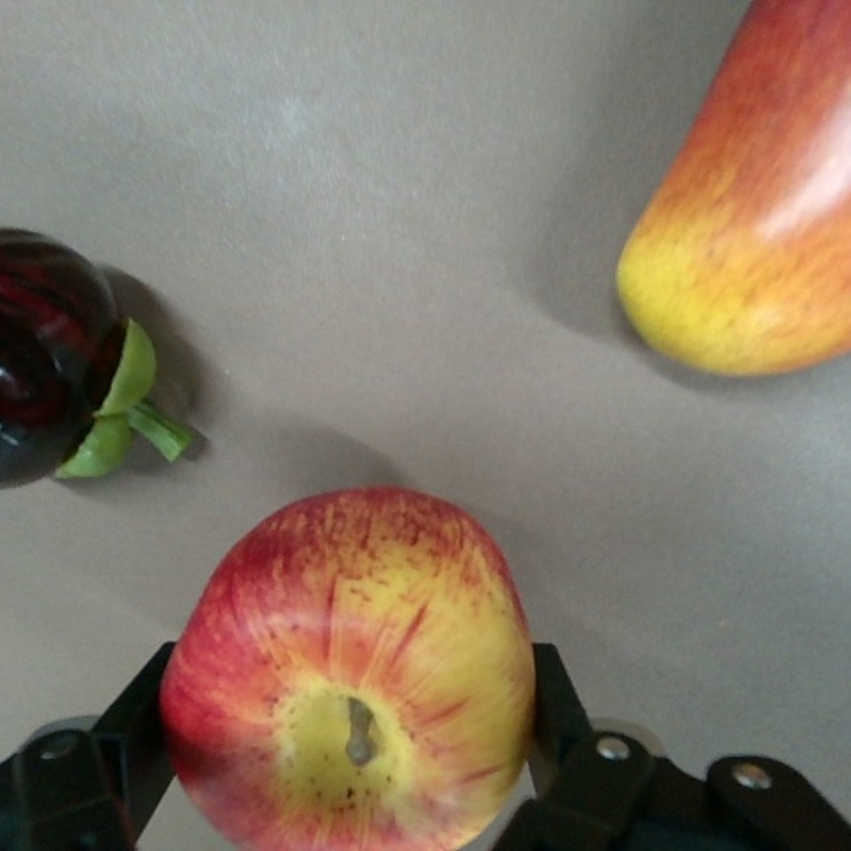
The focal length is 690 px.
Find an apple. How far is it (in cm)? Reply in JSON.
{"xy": [346, 695], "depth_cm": 11.1}
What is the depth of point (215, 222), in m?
0.182
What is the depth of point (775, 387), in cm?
17.7
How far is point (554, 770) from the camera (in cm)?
11.9
